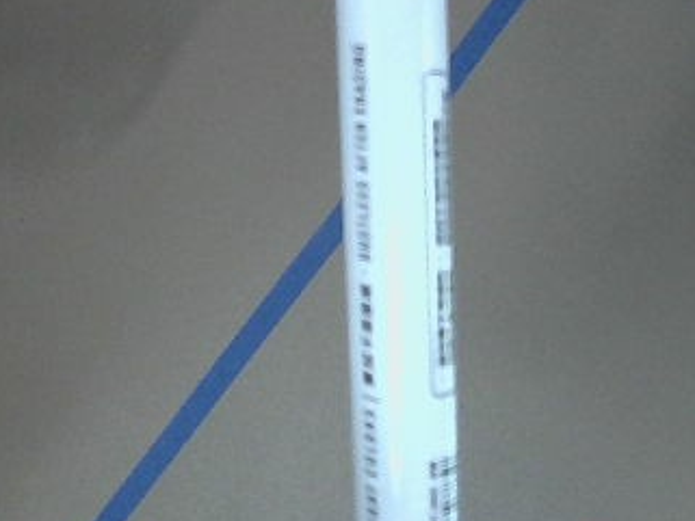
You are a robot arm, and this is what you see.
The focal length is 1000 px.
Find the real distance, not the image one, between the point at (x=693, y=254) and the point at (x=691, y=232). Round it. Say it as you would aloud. one centimetre
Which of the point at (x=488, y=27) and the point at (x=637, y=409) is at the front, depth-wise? the point at (x=488, y=27)
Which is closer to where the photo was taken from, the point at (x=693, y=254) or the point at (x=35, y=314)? the point at (x=35, y=314)
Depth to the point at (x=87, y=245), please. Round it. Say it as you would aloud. thirty-three centimetres
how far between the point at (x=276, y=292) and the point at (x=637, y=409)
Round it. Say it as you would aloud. eighteen centimetres
